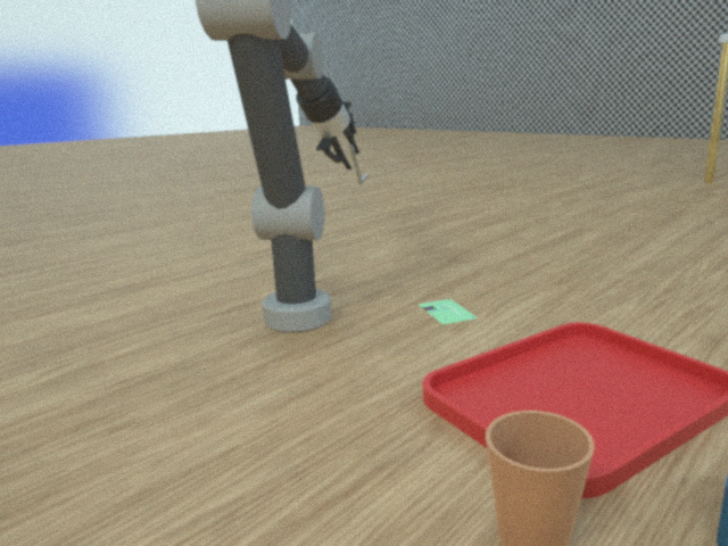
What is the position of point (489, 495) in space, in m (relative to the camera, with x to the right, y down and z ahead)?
(0.099, 0.175, 0.449)

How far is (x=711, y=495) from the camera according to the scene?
430mm

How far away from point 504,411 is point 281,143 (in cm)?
39.5

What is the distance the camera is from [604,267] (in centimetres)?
99.7

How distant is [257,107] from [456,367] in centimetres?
36.7

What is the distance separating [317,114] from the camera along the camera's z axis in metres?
1.031

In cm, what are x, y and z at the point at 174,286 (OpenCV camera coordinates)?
(-31.8, 2.2, 100.0)

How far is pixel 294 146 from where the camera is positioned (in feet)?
2.318

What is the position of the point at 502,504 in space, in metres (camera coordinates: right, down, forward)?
(0.093, 0.156, 0.382)

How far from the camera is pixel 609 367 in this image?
0.632 meters

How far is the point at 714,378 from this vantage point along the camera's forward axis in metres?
0.586

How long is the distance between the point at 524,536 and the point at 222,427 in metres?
0.310

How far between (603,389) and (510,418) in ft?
0.749

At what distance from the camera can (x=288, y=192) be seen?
28.73 inches

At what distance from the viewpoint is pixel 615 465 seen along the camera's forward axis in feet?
1.455

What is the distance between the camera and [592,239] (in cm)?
118.8
